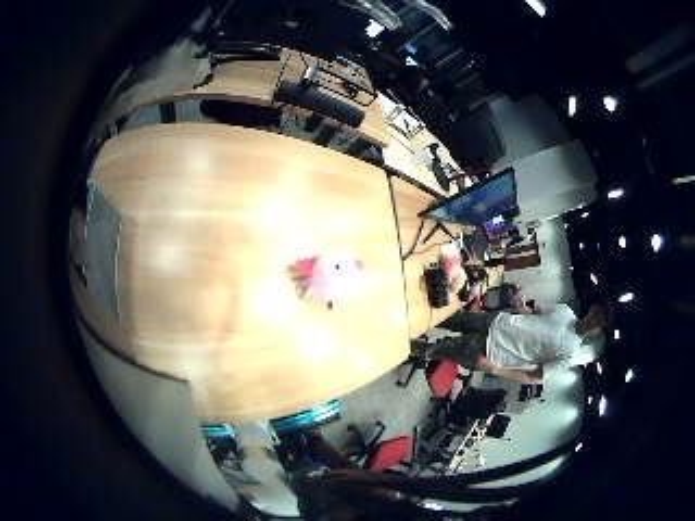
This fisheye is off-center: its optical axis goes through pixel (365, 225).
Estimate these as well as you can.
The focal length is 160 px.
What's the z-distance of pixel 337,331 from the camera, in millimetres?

389 mm

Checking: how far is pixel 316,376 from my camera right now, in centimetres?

32.2 cm

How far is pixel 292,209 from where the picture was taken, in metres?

0.387 m

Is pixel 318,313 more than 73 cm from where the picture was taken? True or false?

False

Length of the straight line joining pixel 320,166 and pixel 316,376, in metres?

0.584 m

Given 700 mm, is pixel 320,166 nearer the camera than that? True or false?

True

